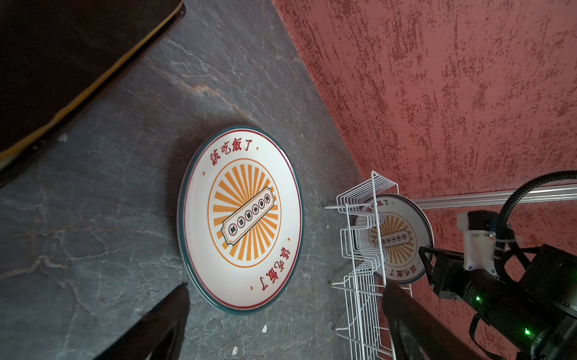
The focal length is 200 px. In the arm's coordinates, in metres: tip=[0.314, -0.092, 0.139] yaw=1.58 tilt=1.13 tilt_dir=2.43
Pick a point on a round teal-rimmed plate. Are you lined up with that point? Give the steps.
Round teal-rimmed plate: pixel (239, 219)
Where the gripper would land if it went straight down: (152, 273)
Error right in the image: about 0.084 m
Error up in the image: about 0.047 m
Image right, in the arm's axes = (cos(yaw), sin(yaw)) = (cos(1.58), sin(1.58)) = (-0.009, 1.000)
Image up, in the arm's axes = (-sin(yaw), cos(yaw)) = (-1.000, -0.009)
Move = error right * image right + error up * image up = 0.084 * (-0.009, 1.000) + 0.047 * (-1.000, -0.009) = (-0.048, 0.084) m
Goal = tip + move = (0.314, -0.092) + (-0.048, 0.084) = (0.266, -0.008) m
Length of the move = sqrt((-0.048)^2 + 0.084^2) = 0.097 m
Lined up (within 0.02 m)? 0.097 >= 0.02, so no
